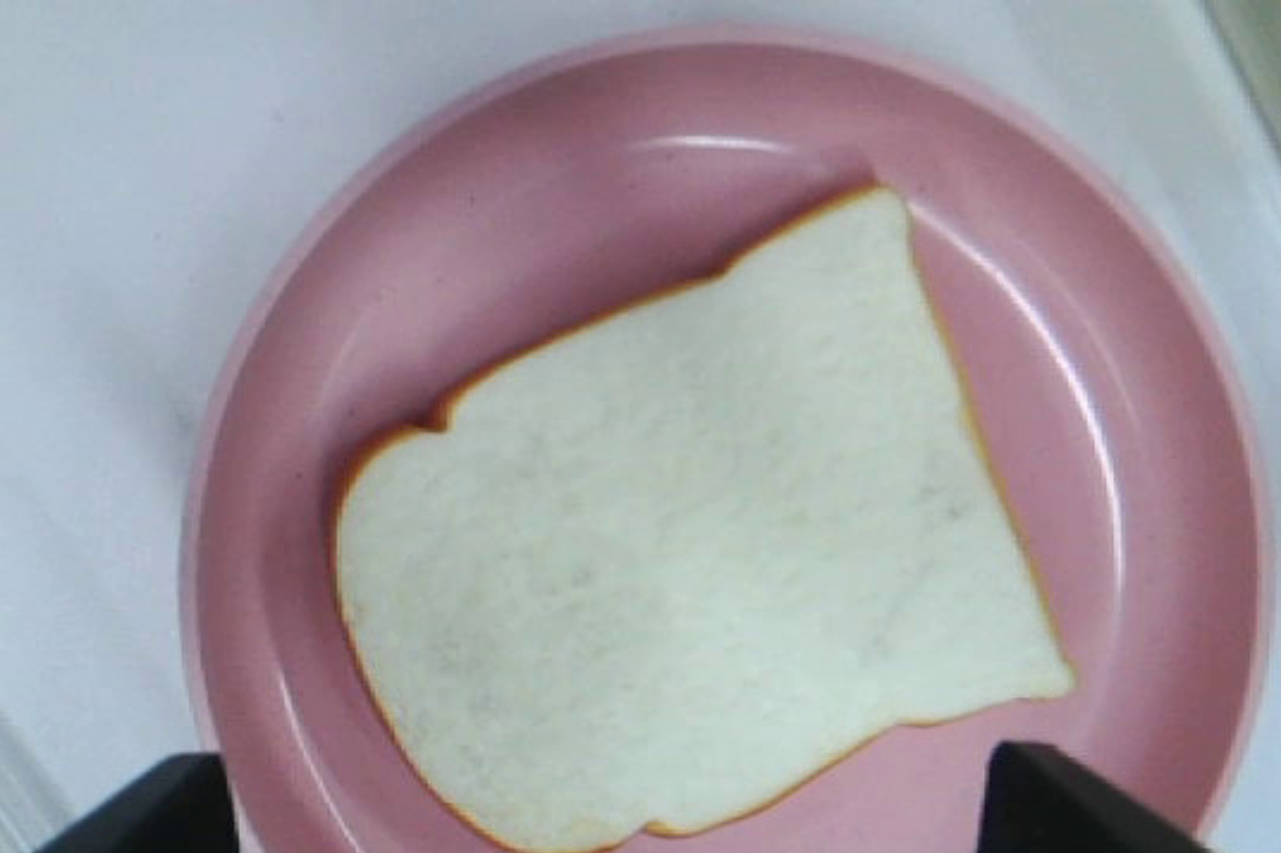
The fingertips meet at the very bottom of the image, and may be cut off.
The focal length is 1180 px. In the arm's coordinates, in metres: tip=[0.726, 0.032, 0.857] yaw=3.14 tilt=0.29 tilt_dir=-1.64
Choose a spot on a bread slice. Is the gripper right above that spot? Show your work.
Bread slice: at (696, 548)
Going straight down, the gripper lands at: (581, 649)
Offset right in the image ≈ 0.021 m
Offset up in the image ≈ 0.019 m
Image right, in the arm's axes = (cos(yaw), sin(yaw)) = (cos(3.14), sin(3.14)) = (-1.000, 0.002)
Image up, in the arm's axes = (-sin(yaw), cos(yaw)) = (-0.002, -1.000)
Move = offset right × image right + offset up × image up = 0.021 × (-1.000, 0.002) + 0.019 × (-0.002, -1.000) = (-0.021, -0.019) m
Goal = tip + move = (0.726, 0.032) + (-0.021, -0.019) = (0.705, 0.013) m
Length of the move = √((-0.021)² + (-0.019)²) = 0.028 m
Lined up (within 0.02 m)? 0.028 ≥ 0.02, so no
